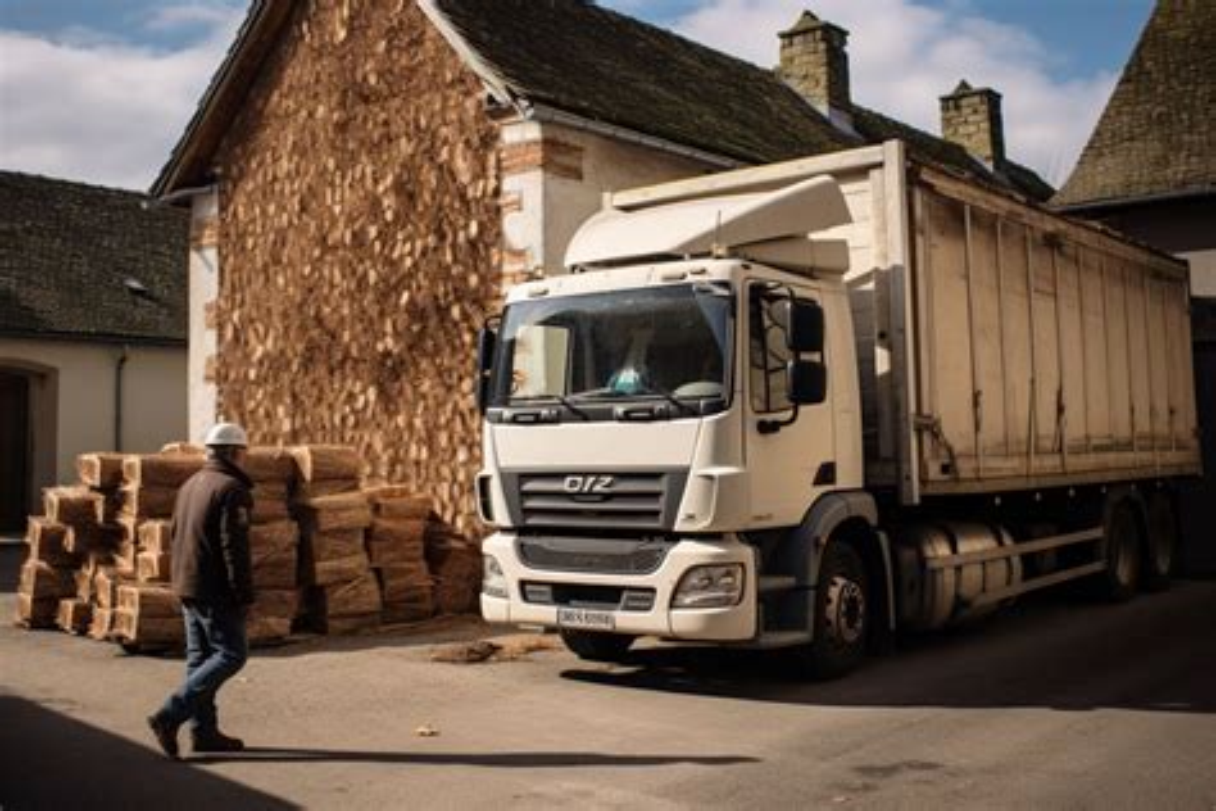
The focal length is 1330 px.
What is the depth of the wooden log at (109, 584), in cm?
1150.0
